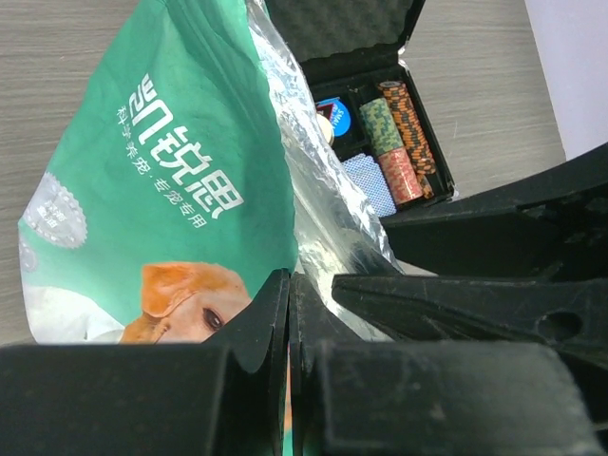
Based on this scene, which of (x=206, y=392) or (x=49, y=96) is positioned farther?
(x=49, y=96)

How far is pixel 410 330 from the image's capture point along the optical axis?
142 millimetres

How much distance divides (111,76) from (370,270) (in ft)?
0.41

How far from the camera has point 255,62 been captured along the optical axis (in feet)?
0.40

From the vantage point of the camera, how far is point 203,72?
13.8 cm

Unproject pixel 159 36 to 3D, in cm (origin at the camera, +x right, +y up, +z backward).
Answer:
(-4.9, 6.5, -13.7)

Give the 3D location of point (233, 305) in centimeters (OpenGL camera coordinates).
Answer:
(-3.3, -3.6, -19.0)

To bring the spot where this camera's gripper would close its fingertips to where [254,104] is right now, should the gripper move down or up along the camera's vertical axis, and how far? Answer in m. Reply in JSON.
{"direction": "up", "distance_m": 0.059}

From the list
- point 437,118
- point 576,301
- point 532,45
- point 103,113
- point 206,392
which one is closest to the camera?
point 206,392

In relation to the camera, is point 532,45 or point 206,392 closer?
point 206,392

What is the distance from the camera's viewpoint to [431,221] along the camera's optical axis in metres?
0.15

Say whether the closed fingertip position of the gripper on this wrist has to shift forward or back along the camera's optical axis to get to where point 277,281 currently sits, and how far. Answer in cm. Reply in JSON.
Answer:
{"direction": "back", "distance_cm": 2.1}

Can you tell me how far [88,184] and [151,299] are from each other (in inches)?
2.56

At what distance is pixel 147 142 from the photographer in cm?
15.9

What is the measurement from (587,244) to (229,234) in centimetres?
12.8

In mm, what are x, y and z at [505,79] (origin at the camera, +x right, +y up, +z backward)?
(340, 250, -695)

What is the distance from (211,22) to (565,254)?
0.14m

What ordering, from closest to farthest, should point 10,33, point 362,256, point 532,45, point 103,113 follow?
point 362,256 → point 103,113 → point 10,33 → point 532,45

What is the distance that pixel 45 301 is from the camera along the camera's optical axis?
0.24 metres

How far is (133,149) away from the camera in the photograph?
164mm

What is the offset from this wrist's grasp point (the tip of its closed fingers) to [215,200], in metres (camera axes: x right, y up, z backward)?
(-0.029, 0.030, -0.016)

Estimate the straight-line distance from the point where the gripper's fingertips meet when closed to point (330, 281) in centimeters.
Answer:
1.8

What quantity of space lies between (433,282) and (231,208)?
81 mm

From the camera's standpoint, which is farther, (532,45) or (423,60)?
(532,45)

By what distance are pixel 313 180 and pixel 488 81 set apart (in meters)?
0.66

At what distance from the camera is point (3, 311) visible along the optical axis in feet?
1.24

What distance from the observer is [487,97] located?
0.67m
